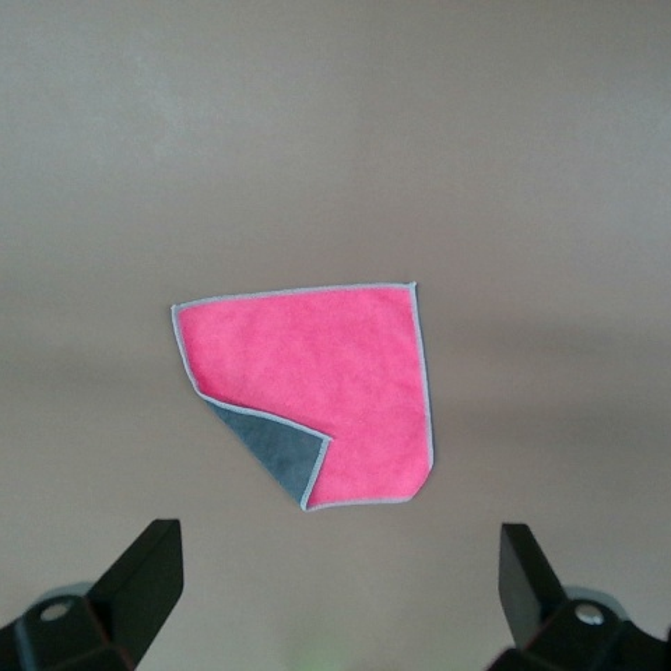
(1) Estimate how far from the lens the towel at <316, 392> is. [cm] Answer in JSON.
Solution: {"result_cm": 55.3}
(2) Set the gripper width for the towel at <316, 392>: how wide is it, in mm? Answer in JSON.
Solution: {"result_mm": 223}
